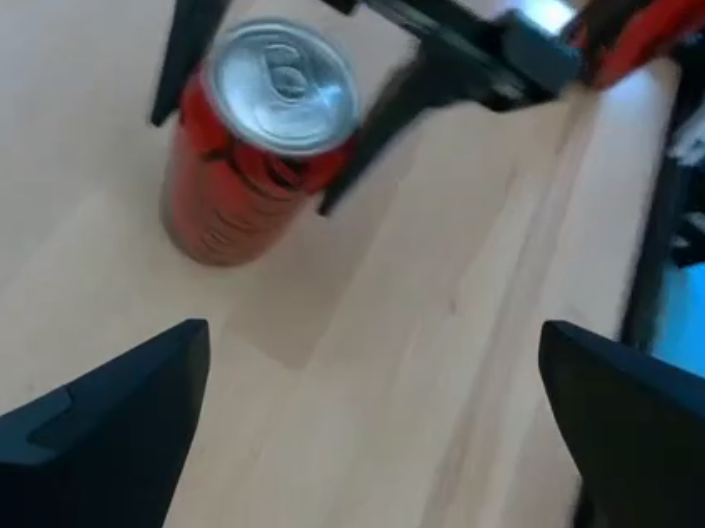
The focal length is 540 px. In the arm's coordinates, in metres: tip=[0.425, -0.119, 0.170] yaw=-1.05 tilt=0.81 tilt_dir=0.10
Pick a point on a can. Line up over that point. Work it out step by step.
Can: at (269, 109)
Spot straight below the gripper: (202, 408)
Offset right in the image ≈ -0.009 m (measured in the arm's xy plane; from this camera angle, the point appears right of the landing spot)
Offset up in the image ≈ 0.089 m
Image right, in the arm's axes = (cos(yaw), sin(yaw)) = (cos(-1.05), sin(-1.05)) = (0.498, -0.867)
Image up, in the arm's axes = (-sin(yaw), cos(yaw)) = (0.867, 0.498)
Move = offset right × image right + offset up × image up = -0.009 × (0.498, -0.867) + 0.089 × (0.867, 0.498) = (0.073, 0.052) m
Target = tip + move = (0.425, -0.119) + (0.073, 0.052) = (0.498, -0.067) m
Length of the move = √(0.073² + 0.052²) = 0.090 m
Lined up already (within 0.02 m)? 0.090 ≥ 0.02, so no
